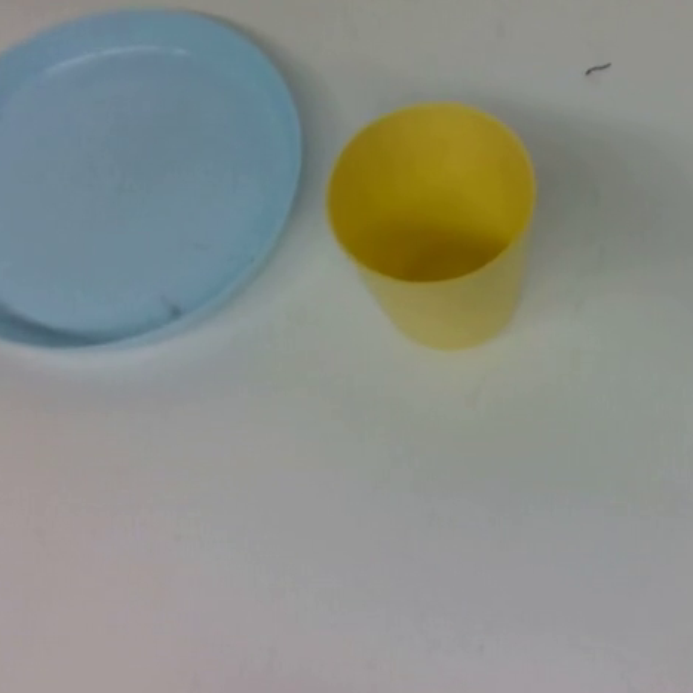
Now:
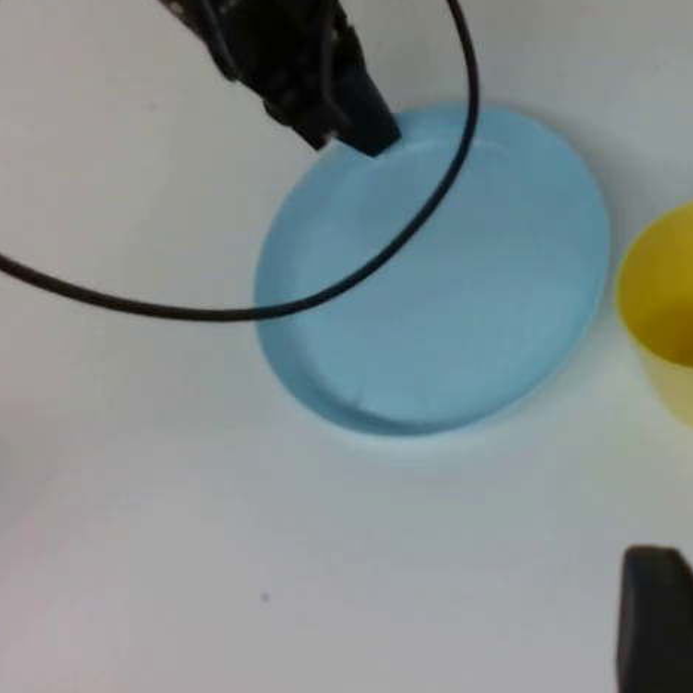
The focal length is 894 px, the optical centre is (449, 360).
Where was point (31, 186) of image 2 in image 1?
out of view
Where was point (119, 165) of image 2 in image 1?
out of view
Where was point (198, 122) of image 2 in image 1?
out of view
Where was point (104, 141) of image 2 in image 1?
out of view
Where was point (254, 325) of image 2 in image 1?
out of view
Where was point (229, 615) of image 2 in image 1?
out of view
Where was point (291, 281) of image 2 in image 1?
out of view
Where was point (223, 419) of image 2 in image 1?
out of view
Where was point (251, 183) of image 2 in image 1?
out of view
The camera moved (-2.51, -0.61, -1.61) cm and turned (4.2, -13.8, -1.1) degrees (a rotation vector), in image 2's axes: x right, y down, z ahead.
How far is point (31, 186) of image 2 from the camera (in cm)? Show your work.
Same point in image 1: out of view, so can't triangulate
Depth by eye ≈ 60.9 cm
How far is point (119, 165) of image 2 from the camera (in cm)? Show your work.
Same point in image 1: out of view, so can't triangulate
Depth by eye ≈ 59.1 cm
